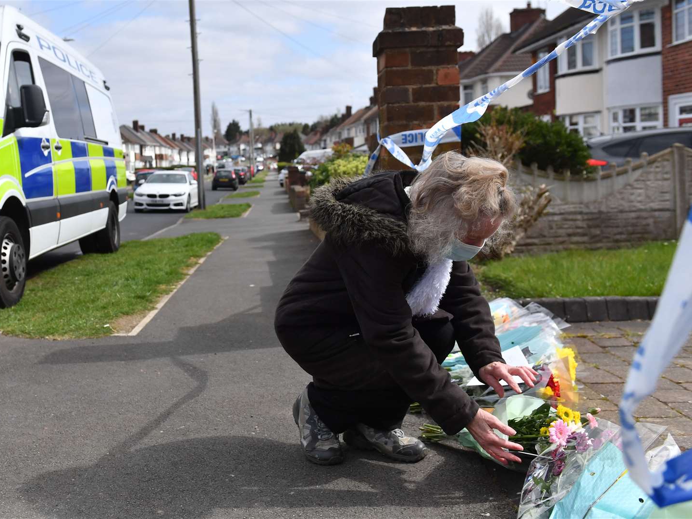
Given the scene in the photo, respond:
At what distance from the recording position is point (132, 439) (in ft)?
11.6

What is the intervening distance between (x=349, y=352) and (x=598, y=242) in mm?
7309

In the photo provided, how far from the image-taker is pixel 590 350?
5.03 meters

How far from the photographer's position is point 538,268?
7.22 metres

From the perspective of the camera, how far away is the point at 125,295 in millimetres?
6977

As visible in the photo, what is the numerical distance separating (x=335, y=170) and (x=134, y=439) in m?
7.61

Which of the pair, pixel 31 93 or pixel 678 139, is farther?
pixel 678 139

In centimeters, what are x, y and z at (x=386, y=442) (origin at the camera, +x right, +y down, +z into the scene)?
(18, 82, 326)

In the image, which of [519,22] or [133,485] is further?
[519,22]

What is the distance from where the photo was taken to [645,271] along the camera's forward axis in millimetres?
6982

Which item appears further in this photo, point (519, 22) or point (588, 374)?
point (519, 22)

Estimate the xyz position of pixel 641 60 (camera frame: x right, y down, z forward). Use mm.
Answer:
(10562, -7109, 26325)

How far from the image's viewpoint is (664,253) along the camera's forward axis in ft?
27.5

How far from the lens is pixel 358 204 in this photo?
2.91m

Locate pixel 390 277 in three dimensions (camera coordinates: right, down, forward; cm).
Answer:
(17, 7, 278)

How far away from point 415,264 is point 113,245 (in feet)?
29.3

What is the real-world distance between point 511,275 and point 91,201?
17.9 feet

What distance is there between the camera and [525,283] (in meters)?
6.38

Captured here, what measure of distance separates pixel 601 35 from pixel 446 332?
95.7 feet

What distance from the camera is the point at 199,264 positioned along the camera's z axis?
954 cm

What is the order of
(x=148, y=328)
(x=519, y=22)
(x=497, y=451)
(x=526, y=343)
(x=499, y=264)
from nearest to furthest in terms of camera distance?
1. (x=497, y=451)
2. (x=526, y=343)
3. (x=148, y=328)
4. (x=499, y=264)
5. (x=519, y=22)

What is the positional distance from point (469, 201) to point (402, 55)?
3.57 metres

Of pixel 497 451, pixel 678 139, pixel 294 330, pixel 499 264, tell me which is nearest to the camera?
pixel 497 451
